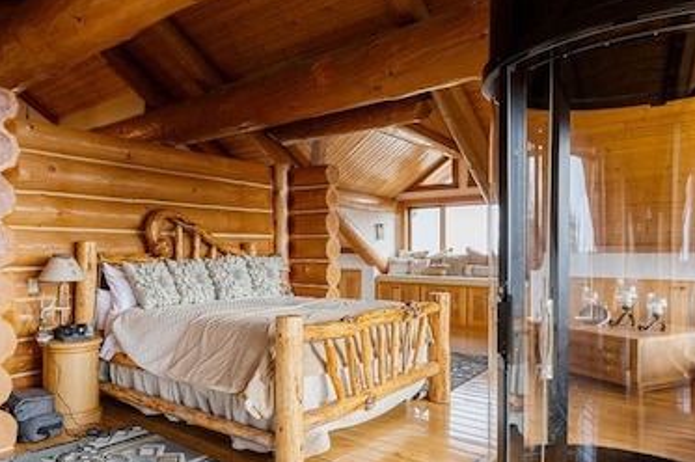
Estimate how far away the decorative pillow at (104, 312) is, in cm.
443.4
